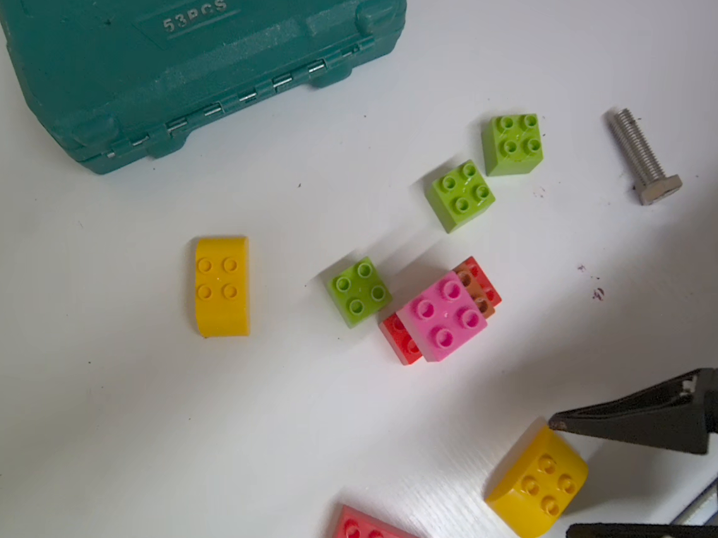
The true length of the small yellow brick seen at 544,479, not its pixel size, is 59mm.
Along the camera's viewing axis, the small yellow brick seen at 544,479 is 260mm out.
